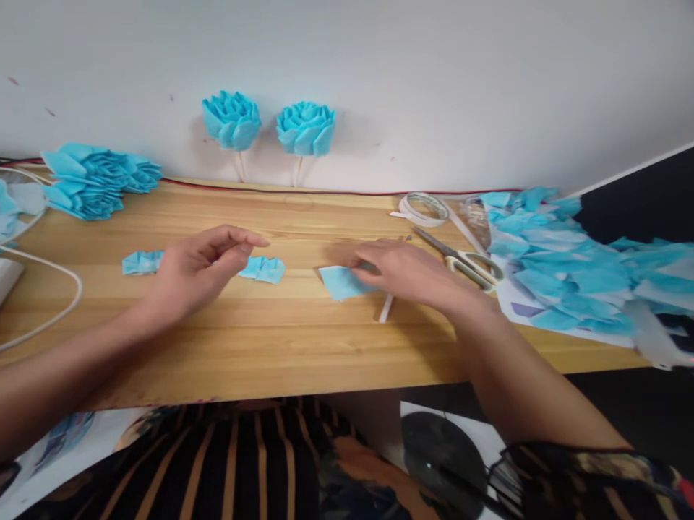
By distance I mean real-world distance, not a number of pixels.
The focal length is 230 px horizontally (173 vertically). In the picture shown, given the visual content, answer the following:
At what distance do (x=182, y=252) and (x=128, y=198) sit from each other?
0.253 m

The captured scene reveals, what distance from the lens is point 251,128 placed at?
230 mm

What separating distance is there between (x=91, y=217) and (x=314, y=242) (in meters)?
0.295

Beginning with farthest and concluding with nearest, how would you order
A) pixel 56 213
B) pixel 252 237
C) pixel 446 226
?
1. pixel 446 226
2. pixel 56 213
3. pixel 252 237

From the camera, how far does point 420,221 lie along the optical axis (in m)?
0.441

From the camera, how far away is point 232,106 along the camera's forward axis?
0.220 metres

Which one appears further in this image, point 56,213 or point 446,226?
point 446,226

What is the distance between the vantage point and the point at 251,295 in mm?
267

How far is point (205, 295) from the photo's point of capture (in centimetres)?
15.0

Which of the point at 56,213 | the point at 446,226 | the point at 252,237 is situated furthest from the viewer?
the point at 446,226

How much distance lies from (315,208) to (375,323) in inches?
9.82

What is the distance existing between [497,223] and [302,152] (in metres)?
0.377

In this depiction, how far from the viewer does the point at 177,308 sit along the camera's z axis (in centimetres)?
14.2

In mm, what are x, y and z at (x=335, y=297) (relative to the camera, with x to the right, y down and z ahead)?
(-17, 66, 308)

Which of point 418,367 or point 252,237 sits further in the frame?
point 418,367

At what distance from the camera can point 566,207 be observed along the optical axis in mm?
554

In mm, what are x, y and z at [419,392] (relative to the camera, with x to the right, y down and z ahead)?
(191, 490, 707)

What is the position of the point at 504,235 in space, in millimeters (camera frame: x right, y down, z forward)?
(241, -52, 439)

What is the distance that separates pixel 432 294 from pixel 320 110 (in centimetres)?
28.5

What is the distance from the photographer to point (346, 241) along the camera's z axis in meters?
0.366

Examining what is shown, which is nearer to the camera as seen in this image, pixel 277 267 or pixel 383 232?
pixel 277 267

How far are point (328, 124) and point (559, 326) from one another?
19.30 inches

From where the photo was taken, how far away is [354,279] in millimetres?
321
